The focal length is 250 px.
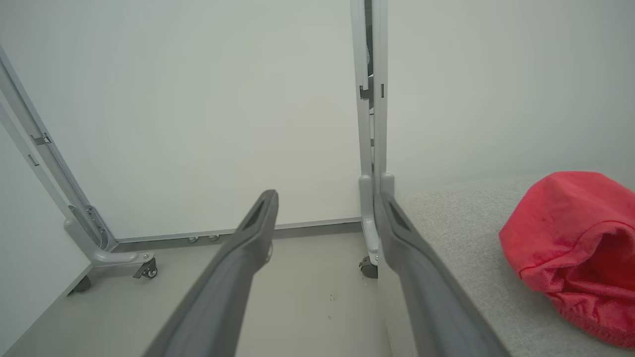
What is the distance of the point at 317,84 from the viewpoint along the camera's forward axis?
64.7 cm

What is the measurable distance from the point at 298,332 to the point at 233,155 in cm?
51.5

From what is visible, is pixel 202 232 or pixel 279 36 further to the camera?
pixel 202 232

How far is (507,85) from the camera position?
0.624 meters

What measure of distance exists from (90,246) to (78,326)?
236 mm

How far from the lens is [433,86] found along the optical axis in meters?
0.636

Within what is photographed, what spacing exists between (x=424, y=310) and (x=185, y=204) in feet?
2.954

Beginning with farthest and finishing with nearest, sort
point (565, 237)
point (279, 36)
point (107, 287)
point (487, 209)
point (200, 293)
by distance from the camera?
point (107, 287) > point (279, 36) > point (487, 209) > point (565, 237) > point (200, 293)

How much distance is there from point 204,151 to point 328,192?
0.404m

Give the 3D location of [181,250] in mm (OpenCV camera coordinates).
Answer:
(-514, 278, 916)

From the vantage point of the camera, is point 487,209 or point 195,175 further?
point 195,175

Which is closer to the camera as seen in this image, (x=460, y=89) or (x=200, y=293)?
(x=200, y=293)

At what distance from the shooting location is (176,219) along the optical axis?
0.854m

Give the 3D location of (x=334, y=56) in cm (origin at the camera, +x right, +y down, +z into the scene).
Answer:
(4.6, -30.8, 61.7)

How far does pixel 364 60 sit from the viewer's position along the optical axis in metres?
0.621

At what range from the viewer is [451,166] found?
0.734 m

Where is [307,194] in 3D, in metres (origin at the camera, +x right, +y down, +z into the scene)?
(-0.029, 0.056, 0.797)

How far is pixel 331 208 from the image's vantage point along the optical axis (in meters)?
0.818

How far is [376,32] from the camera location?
1.936ft

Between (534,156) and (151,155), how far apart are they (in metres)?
1.166

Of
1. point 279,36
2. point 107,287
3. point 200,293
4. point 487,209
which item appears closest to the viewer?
point 200,293

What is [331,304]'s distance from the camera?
2.097 feet

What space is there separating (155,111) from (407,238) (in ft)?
2.646
